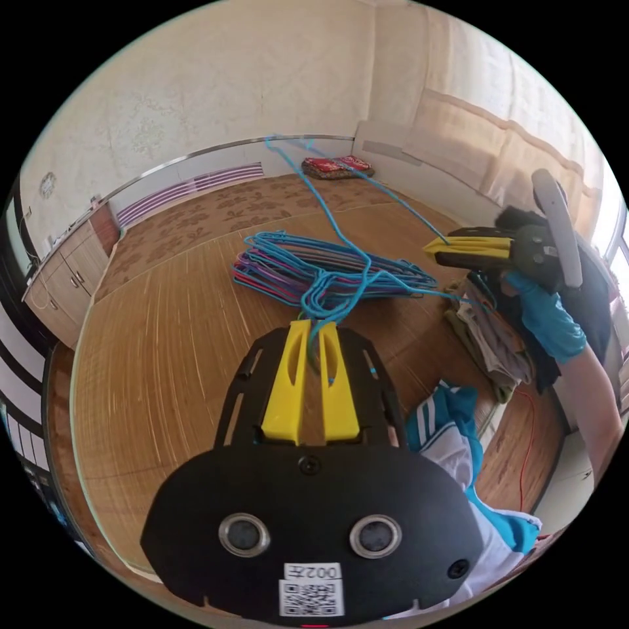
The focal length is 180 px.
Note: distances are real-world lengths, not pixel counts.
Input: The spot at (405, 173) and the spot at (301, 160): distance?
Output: 906 mm
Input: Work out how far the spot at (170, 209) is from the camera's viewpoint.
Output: 964 mm
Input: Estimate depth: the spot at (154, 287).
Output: 491 mm
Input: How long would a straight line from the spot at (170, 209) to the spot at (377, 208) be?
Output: 1440 mm
